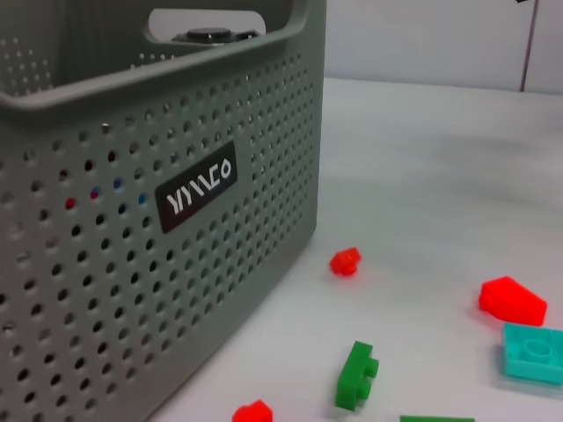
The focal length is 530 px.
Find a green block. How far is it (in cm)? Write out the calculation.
Pixel: (353, 387)
Edge pixels: (342, 371), (370, 381)
Size in pixels = √((370 - 342)² + (381 - 371)²) = 30 px
Real size ≈ 1.4 cm
Depth = focal length × real size / size in pixels = 530 × 1.4 / 30 = 24.7 cm
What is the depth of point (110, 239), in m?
0.198
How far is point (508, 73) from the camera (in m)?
0.801
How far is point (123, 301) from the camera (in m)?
0.210
